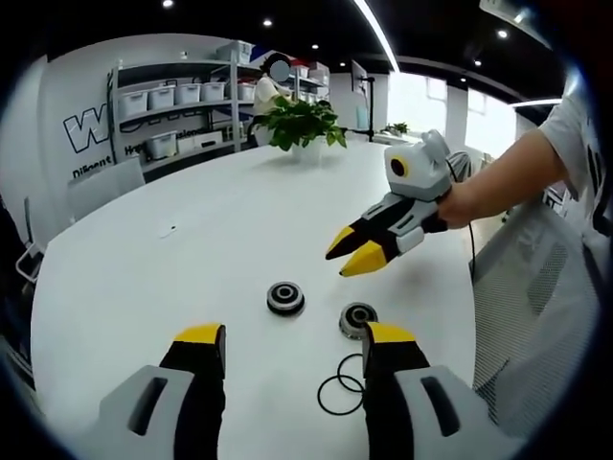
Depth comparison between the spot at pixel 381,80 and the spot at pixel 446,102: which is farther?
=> the spot at pixel 381,80
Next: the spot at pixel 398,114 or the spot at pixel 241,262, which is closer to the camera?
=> the spot at pixel 241,262
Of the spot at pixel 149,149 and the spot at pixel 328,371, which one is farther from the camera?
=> the spot at pixel 149,149
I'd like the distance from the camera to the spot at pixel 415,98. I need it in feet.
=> 12.5 feet
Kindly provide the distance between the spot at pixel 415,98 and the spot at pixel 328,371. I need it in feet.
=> 19.4 feet
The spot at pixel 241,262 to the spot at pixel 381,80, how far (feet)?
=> 19.7 feet
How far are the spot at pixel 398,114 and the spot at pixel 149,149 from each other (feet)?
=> 17.8 feet
